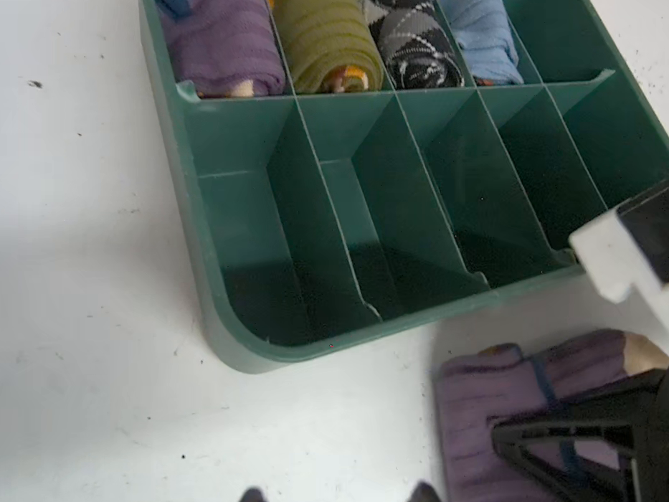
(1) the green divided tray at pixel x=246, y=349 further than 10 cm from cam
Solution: Yes
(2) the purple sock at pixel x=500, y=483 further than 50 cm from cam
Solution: No
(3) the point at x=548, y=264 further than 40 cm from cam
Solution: No
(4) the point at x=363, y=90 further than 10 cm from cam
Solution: Yes
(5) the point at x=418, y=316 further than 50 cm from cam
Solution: No
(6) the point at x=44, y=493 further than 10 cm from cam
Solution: Yes
